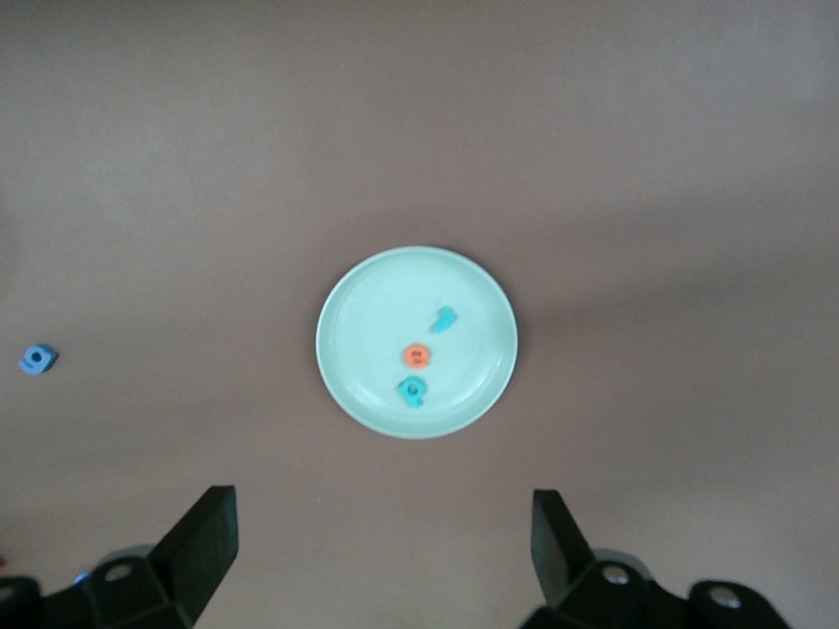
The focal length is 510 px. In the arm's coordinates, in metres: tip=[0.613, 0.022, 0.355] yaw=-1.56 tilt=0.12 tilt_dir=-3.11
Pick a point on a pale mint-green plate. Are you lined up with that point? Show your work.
Pale mint-green plate: at (409, 295)
Going straight down, the gripper lands at: (407, 293)
Offset right in the picture ~ 0.002 m
Offset up in the picture ~ -0.002 m
Picture right, in the arm's axes = (cos(yaw), sin(yaw)) = (cos(-1.56), sin(-1.56)) = (0.011, -1.000)
Picture up, in the arm's axes = (-sin(yaw), cos(yaw)) = (1.000, 0.011)
Move = offset right * picture right + offset up * picture up = 0.002 * (0.011, -1.000) + (-0.002) * (1.000, 0.011) = (-0.002, -0.002) m
New position = tip + move = (0.613, 0.022) + (-0.002, -0.002) = (0.611, 0.020) m
Length of the move = sqrt((-0.002)**2 + (-0.002)**2) = 0.003 m
Lined up (within 0.02 m)? 0.003 < 0.02, so yes
